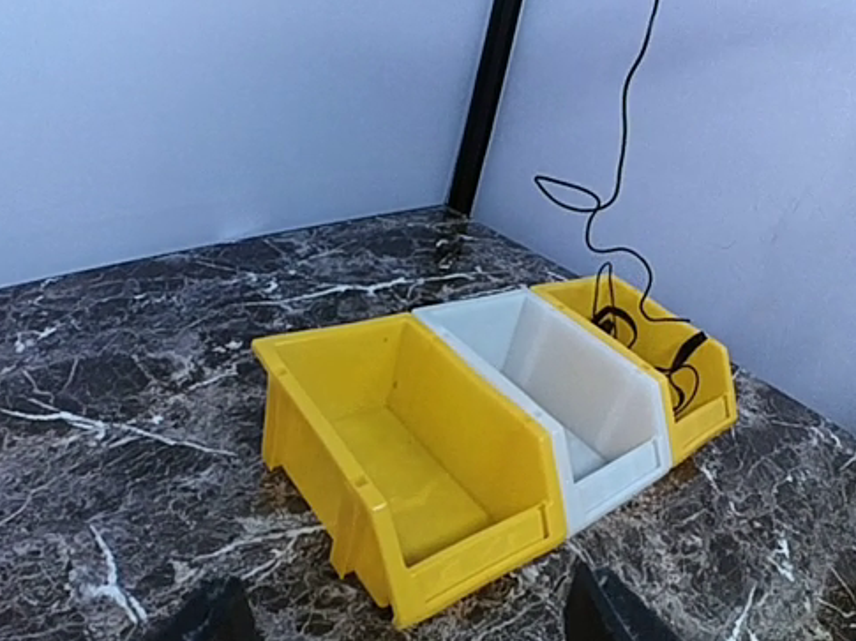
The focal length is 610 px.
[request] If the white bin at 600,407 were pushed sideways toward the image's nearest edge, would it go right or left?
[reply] right
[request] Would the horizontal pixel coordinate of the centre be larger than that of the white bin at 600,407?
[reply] no
